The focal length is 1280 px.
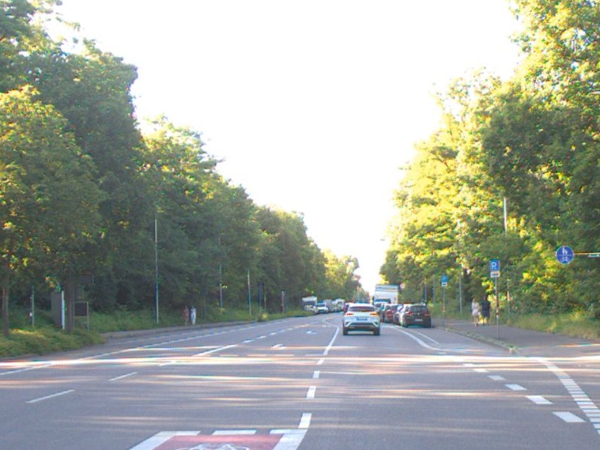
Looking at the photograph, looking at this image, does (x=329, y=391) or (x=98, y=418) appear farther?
(x=329, y=391)

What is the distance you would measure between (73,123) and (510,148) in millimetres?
18506

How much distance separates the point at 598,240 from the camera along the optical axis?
4899 cm

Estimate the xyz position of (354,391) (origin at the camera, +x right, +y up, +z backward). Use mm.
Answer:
(917, -2673, -21503)

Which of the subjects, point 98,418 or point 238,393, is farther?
point 238,393

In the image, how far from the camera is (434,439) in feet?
45.5

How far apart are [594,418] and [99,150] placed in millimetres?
39802

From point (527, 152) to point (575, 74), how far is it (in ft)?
13.9

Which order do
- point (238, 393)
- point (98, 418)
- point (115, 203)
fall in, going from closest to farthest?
point (98, 418) → point (238, 393) → point (115, 203)

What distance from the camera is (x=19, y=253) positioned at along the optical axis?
54.0 m

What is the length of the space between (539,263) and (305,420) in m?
50.8

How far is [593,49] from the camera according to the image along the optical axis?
5082 centimetres

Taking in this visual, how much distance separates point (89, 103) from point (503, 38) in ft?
56.8

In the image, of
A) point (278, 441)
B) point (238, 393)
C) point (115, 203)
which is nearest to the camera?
point (278, 441)

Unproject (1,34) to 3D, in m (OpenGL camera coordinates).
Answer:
(-13.81, 8.41, -61.76)

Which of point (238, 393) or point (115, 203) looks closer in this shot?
point (238, 393)

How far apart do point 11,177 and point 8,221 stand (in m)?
1.58

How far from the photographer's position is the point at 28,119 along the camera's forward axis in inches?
1844

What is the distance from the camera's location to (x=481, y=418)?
16.0 metres

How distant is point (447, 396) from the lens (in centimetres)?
1955

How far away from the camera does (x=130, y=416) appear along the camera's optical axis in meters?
17.5

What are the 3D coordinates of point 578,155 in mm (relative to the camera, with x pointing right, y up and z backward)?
(10638, 2549, -48251)

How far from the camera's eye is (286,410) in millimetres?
17591
